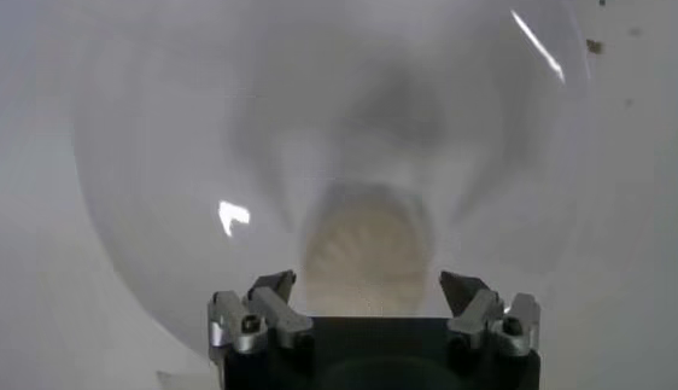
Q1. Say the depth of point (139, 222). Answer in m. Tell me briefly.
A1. The camera is separated from point (139, 222) by 0.250 m.

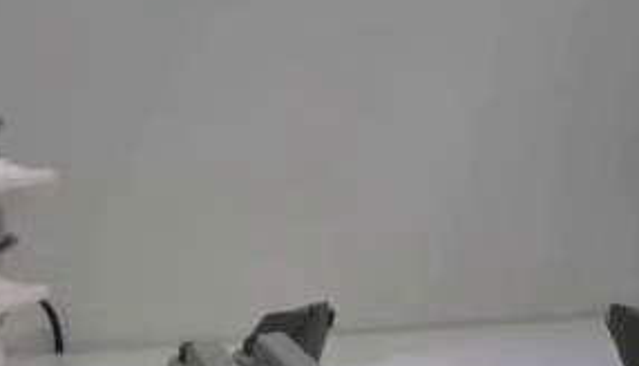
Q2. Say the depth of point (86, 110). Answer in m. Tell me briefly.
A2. The camera is separated from point (86, 110) by 0.749 m.

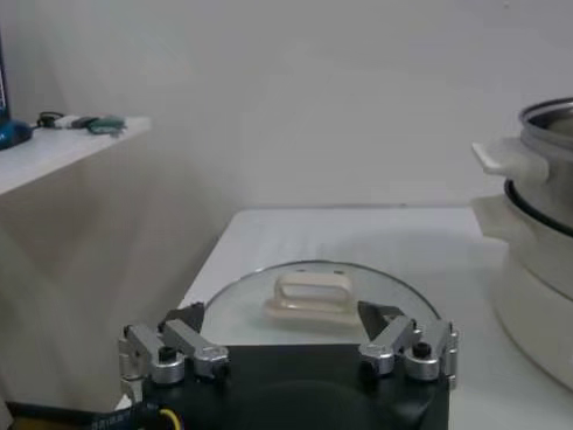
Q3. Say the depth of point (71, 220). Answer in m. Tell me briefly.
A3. The camera is separated from point (71, 220) by 0.856 m.

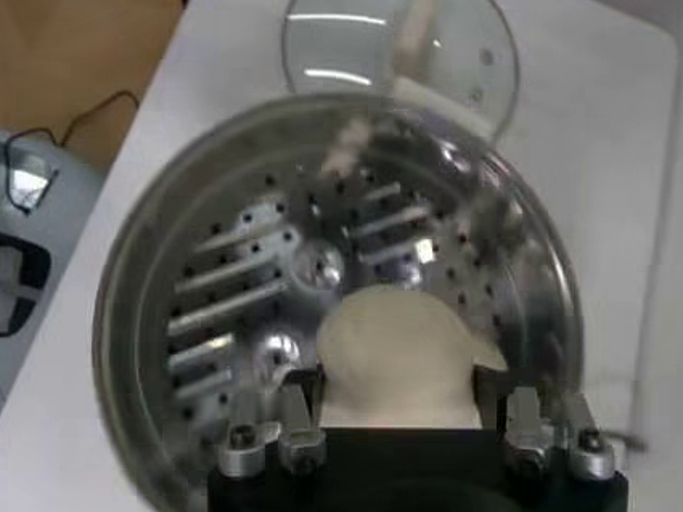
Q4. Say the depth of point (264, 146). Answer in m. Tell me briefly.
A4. The camera is separated from point (264, 146) by 0.376 m.

